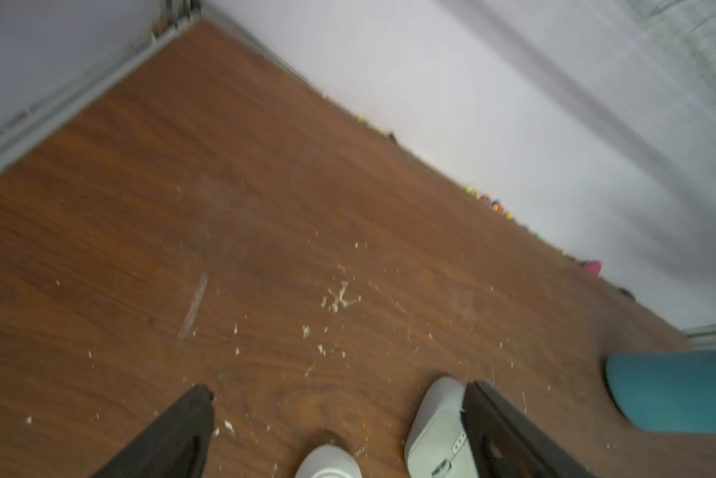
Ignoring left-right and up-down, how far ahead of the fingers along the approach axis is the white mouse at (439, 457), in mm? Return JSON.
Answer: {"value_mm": 77}
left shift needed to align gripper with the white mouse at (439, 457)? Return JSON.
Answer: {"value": false}
